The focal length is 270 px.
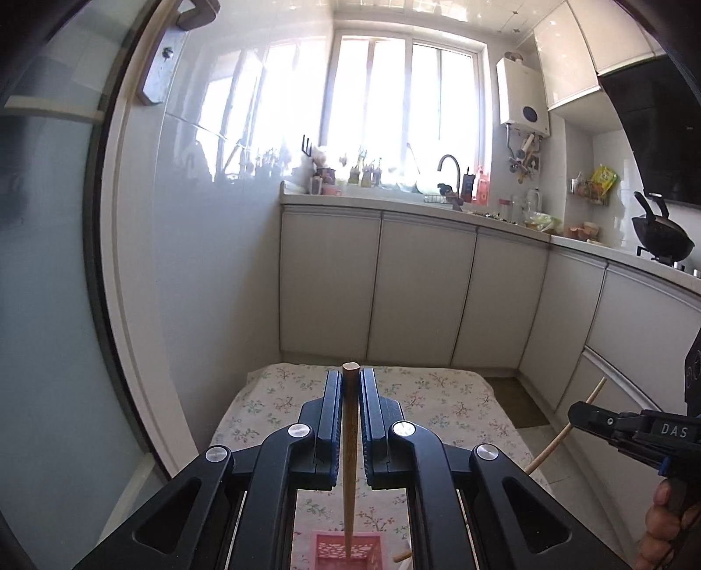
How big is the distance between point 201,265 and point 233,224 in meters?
0.180

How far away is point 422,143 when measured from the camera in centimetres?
147.1

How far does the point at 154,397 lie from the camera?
0.779 feet

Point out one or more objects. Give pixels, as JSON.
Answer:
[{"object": "darker brown chopstick", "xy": [349, 461]}, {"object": "pink perforated basket", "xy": [365, 550]}]

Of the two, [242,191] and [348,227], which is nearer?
[242,191]

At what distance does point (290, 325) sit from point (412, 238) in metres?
0.648

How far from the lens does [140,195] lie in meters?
0.188

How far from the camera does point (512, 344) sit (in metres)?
1.165

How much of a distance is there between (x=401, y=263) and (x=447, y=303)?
268 millimetres

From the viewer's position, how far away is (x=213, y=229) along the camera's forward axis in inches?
21.85

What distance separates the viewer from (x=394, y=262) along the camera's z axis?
1.070m

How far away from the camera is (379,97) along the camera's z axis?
1.391 metres

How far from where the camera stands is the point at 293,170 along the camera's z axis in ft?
3.565

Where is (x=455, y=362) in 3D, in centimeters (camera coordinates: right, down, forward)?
(49.4, 26.2, 120.9)

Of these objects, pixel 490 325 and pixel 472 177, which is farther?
pixel 472 177

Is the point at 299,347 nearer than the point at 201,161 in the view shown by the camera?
No

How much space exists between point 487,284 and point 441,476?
1177 mm

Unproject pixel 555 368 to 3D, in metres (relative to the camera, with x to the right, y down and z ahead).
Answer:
(0.878, 0.259, 0.904)
